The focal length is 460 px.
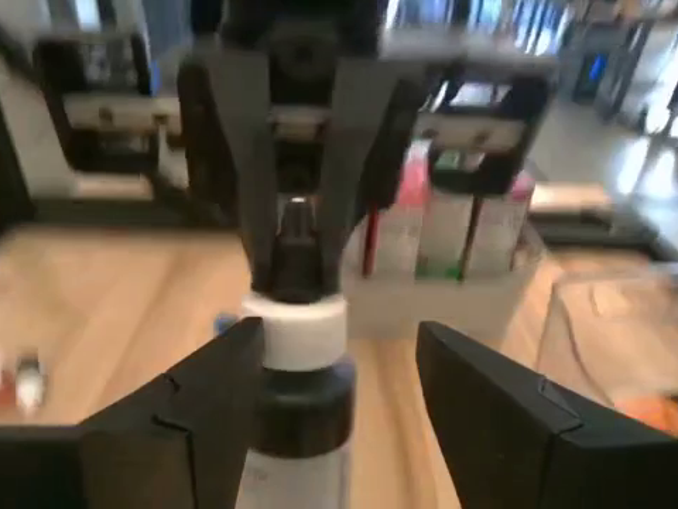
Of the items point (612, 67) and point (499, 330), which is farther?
point (612, 67)

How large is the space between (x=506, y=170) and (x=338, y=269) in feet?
0.361

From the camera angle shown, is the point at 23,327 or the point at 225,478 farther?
the point at 23,327

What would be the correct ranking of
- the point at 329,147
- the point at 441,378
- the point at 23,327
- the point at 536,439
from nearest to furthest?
the point at 536,439
the point at 441,378
the point at 329,147
the point at 23,327

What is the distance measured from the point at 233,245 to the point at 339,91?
0.381m

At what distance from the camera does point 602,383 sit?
1.207ft

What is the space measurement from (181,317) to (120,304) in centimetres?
6.2

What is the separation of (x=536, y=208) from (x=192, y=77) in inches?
21.32

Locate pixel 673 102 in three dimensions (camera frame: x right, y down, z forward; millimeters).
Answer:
(2516, -1148, 3638)

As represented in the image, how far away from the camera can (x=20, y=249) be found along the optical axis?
472 mm

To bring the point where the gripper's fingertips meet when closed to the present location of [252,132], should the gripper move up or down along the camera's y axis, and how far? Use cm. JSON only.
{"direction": "up", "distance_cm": 5.6}

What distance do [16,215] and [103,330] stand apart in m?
0.234

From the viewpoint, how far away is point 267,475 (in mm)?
113

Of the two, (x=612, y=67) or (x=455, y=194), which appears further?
(x=612, y=67)

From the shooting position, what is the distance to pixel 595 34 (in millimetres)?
3864

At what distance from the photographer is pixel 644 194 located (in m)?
2.796

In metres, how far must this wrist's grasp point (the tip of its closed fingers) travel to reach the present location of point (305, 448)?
0.030

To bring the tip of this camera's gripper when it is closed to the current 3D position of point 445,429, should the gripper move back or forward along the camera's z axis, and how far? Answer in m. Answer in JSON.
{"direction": "back", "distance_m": 0.019}

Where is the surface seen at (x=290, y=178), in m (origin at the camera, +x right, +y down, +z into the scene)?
(-0.021, -0.031, 0.191)

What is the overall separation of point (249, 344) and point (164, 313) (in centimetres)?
34.4

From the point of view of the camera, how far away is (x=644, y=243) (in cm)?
54.5

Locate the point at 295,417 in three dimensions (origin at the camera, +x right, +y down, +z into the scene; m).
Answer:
(-0.010, 0.038, 0.107)

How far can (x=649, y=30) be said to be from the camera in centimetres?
365.0

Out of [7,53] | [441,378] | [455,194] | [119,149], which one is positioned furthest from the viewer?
[7,53]

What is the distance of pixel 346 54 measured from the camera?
0.546 feet

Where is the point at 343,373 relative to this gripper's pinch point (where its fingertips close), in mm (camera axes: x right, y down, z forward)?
(-1, 11, 6)

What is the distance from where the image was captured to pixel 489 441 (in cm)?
7.4
